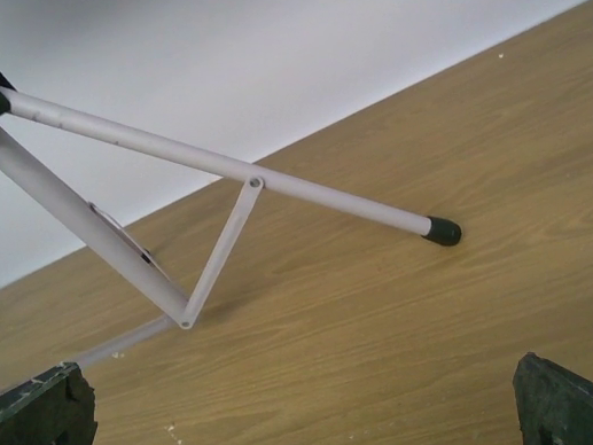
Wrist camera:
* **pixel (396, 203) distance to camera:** 16 in
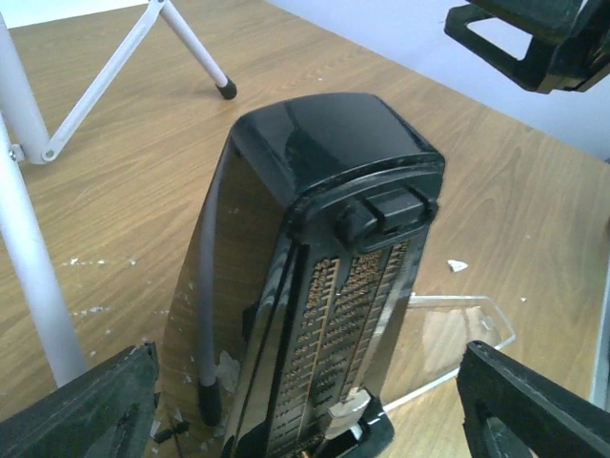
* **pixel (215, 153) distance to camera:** 14 in
